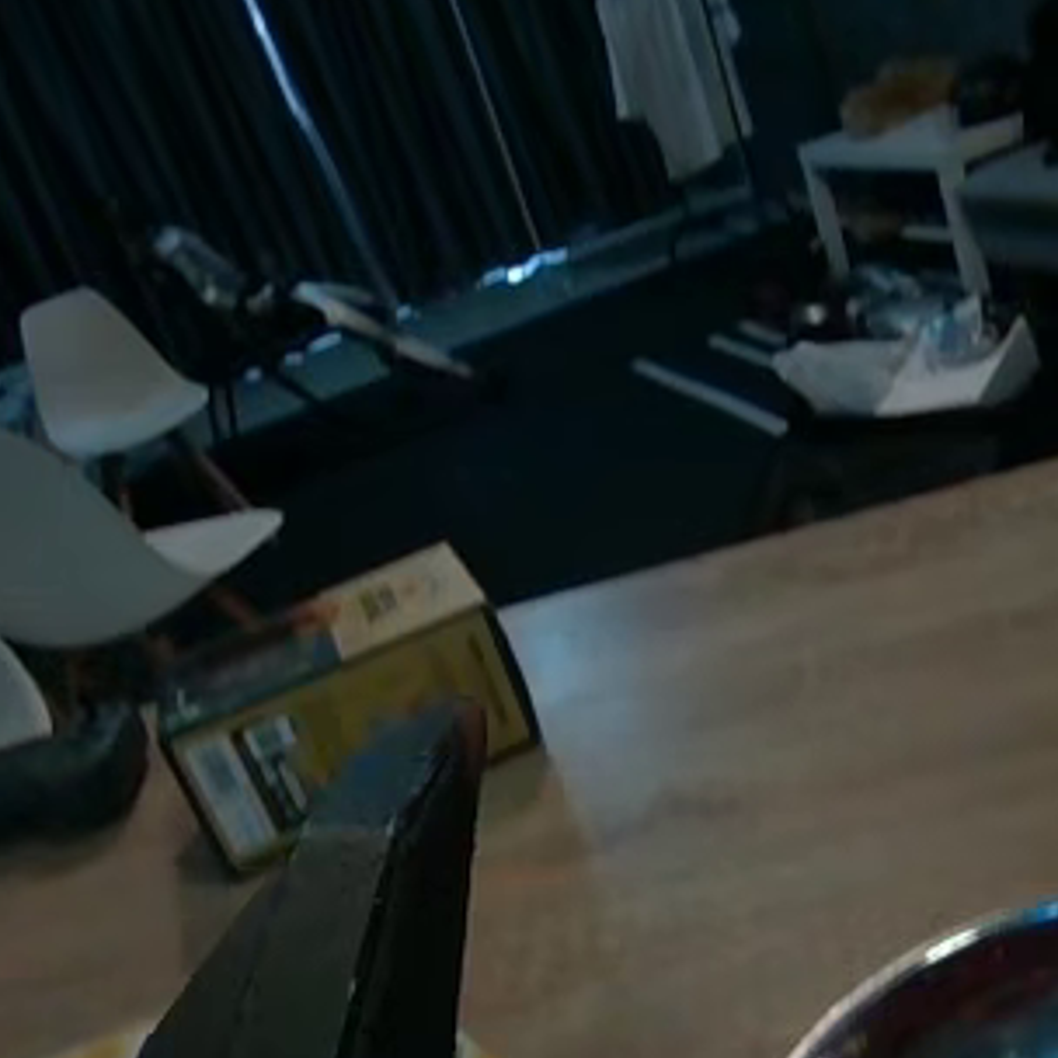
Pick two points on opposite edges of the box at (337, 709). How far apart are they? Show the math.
Physical span ≈ 13.1 cm
Endpoints: (182, 781), (501, 635)
Span in pixels = √((501 - 182)² + (781 - 635)²) = 351 px
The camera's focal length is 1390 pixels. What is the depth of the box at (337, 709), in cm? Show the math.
Distance = focal length · physical span / span in pixels = 1390 · 13.1 / 351 = 51.9 cm
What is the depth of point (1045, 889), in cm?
39.2
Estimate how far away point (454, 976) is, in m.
0.093
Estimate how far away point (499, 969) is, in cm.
43.5
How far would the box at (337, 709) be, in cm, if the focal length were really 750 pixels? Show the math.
Distance = focal length · physical span / span in pixels = 750 · 13.1 / 351 = 28.0 cm
